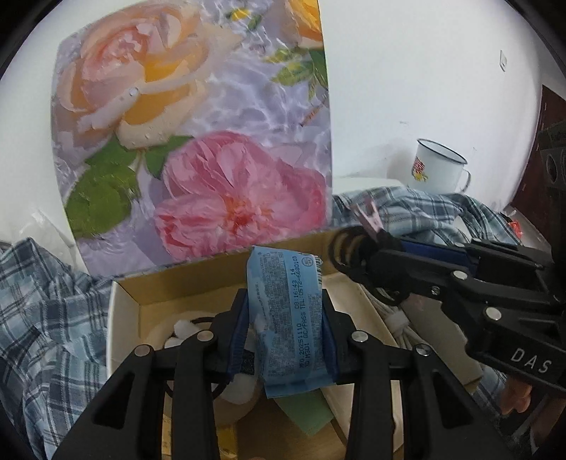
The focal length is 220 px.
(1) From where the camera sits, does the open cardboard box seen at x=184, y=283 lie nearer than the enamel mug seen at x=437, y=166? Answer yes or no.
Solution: Yes
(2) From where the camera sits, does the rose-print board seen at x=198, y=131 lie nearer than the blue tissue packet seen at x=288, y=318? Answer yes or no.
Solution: No
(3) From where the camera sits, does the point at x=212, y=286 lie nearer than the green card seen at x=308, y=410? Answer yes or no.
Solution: No
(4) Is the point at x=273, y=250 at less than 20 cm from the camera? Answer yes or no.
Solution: Yes
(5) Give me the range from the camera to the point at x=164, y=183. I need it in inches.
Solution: Approximately 6.8 in.
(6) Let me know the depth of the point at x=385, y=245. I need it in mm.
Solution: Close to 108 mm.
